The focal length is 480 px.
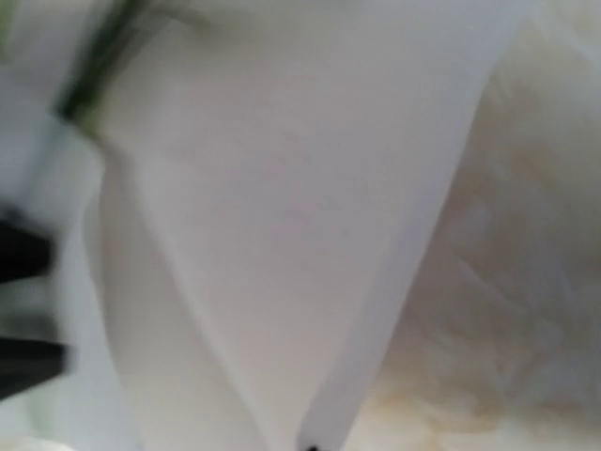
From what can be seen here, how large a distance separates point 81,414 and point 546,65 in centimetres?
26.3

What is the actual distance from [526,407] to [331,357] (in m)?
0.085

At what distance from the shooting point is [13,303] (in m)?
0.206

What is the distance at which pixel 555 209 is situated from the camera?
19.3 cm

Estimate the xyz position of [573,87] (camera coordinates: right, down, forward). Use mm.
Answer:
(130, -65, 201)

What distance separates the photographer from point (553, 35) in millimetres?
206

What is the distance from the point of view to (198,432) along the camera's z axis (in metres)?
0.194

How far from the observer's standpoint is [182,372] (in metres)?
0.200

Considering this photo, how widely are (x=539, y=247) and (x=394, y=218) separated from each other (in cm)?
6.4

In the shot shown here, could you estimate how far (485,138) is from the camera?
202 millimetres

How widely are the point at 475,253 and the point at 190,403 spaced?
0.452ft

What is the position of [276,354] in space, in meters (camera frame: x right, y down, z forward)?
(-0.008, 0.054, 0.196)

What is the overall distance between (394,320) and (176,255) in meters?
0.099

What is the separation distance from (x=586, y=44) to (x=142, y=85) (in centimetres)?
21.9

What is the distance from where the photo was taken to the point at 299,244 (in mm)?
203

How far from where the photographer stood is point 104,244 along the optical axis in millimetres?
214

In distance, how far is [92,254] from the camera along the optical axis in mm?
212

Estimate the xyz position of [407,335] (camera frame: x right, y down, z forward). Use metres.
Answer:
(0.046, 0.045, 0.192)
